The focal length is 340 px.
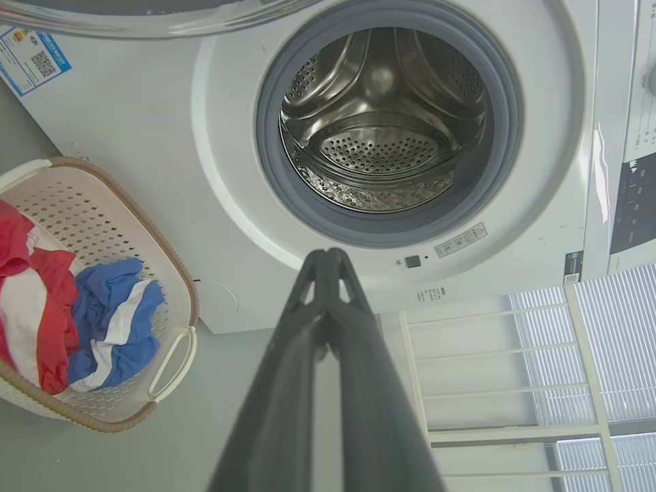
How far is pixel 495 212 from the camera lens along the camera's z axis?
480 mm

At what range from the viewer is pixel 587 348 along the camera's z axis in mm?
1708

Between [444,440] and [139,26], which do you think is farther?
[444,440]

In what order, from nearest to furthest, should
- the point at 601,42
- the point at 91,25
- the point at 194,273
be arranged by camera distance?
the point at 91,25, the point at 601,42, the point at 194,273

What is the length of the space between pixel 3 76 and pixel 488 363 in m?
2.195

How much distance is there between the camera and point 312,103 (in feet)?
2.580

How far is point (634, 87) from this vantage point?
34.8 cm

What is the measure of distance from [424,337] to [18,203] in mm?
1996

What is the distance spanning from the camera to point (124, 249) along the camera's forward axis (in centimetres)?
50.6

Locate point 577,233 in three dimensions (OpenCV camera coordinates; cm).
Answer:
(35.8, -1.8, 46.3)

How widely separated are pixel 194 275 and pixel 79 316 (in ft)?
0.632

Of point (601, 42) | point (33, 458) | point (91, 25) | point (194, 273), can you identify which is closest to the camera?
point (91, 25)

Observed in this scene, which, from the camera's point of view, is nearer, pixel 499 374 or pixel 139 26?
pixel 139 26

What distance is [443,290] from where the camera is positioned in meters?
0.564

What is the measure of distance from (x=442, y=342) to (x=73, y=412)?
6.410 ft

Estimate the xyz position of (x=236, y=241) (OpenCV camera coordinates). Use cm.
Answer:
(-15.2, -0.7, 55.9)

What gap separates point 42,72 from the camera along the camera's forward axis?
424 millimetres

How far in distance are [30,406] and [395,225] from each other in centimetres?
51.5

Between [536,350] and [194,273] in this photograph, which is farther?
[536,350]

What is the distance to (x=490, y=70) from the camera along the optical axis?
36.7cm

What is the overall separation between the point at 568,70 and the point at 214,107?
425 mm

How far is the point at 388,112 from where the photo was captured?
0.785 metres

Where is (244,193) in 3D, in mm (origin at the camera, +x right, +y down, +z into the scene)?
(-128, -81, 515)
